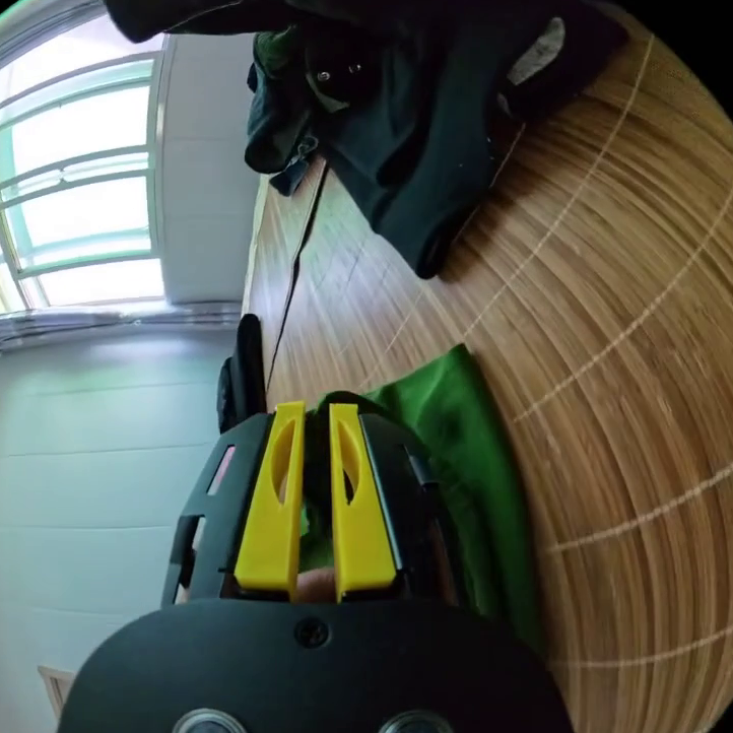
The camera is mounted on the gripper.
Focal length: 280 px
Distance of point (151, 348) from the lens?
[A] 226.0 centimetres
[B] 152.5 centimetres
A

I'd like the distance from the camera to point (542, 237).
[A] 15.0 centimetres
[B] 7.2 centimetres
A

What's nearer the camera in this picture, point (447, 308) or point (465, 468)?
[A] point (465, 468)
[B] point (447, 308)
A

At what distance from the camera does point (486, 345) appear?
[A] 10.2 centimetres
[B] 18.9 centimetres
B

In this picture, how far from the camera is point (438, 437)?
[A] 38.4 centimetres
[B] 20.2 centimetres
B

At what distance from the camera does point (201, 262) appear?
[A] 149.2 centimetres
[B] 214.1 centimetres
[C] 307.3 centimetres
B

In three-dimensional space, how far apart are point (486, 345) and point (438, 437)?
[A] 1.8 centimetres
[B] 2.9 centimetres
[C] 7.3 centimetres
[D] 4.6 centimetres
C

